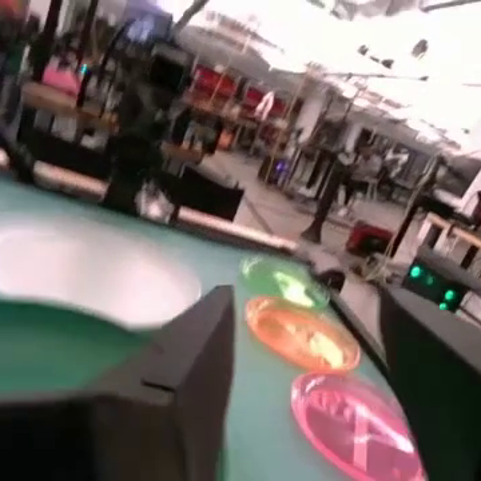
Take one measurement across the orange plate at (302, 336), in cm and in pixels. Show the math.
Physical size: about 15.6 cm
Edges: (246, 309), (357, 364)
Apparent size = sqrt((357 - 246)^2 + (364 - 309)^2) = 124 px
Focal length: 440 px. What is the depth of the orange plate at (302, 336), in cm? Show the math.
Distance from the camera = focal length * physical size / apparent size = 440 * 15.6 / 124 = 55.4 cm
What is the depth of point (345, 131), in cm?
538.2
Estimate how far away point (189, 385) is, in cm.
6.3
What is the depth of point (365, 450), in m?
0.392
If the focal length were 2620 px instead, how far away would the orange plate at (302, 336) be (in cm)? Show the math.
Distance from the camera = focal length * physical size / apparent size = 2620 * 15.6 / 124 = 329.6 cm
